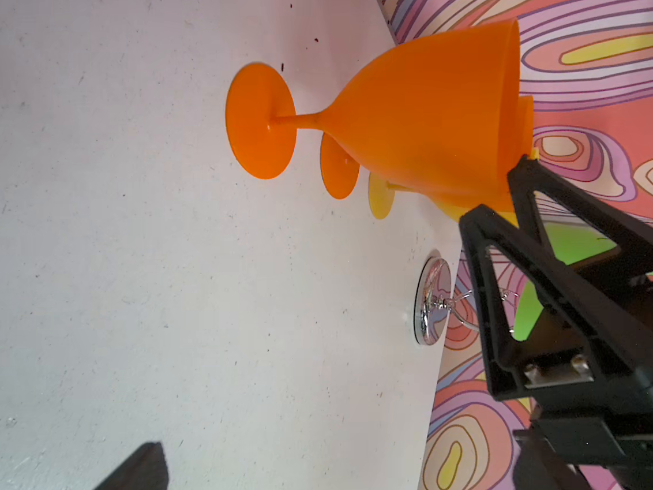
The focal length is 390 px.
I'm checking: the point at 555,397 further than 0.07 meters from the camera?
Yep
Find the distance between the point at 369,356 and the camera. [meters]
0.496 meters
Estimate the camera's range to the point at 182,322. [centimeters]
24.5 centimeters
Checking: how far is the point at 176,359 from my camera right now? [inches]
9.6 inches
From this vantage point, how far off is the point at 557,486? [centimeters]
7.6 centimeters
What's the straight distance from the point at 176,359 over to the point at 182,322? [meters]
0.022 meters
